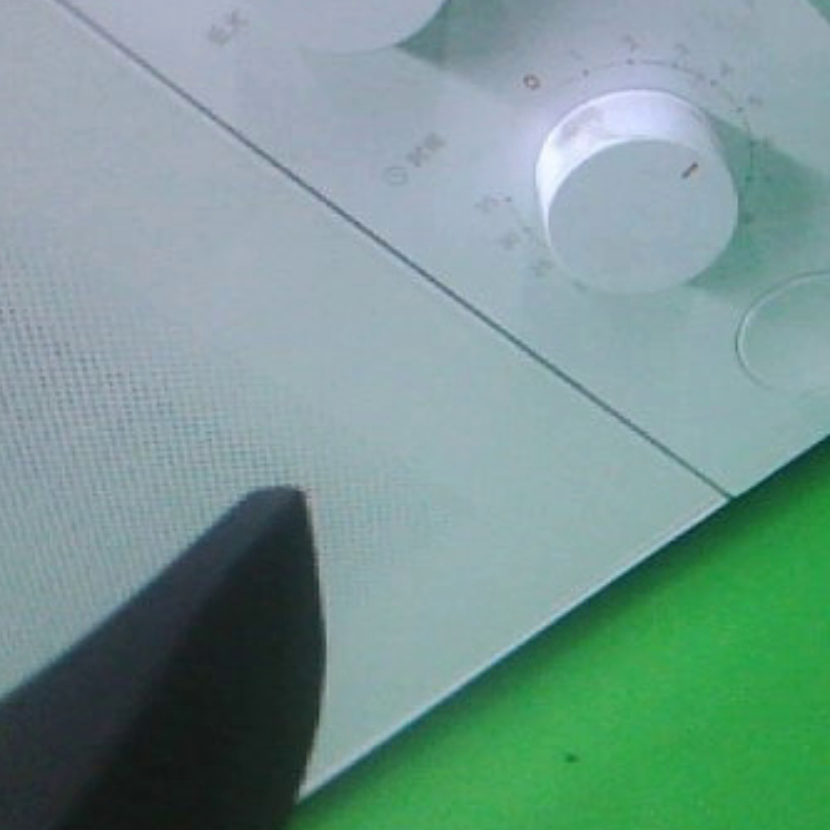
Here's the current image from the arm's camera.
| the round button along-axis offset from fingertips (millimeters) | 145 |
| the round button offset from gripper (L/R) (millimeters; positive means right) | +51 |
